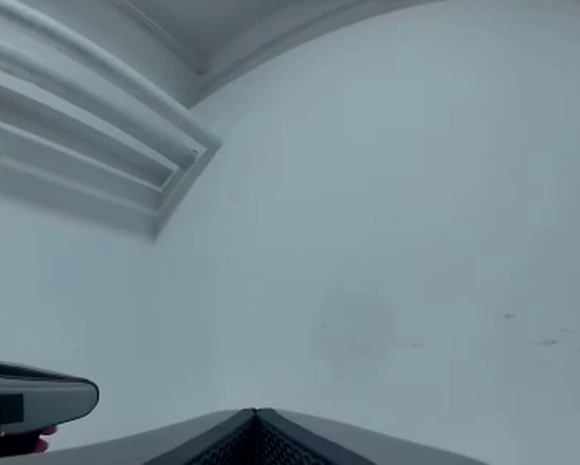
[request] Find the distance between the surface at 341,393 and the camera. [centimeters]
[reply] 62.8 centimeters.
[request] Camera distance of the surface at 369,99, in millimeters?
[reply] 925 millimeters.
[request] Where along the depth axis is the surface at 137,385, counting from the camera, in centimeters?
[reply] 92.3 centimeters.
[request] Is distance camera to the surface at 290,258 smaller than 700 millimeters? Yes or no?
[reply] No.
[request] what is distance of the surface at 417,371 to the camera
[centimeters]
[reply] 57.2 centimeters.
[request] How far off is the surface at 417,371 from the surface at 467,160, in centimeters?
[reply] 64.1 centimeters.
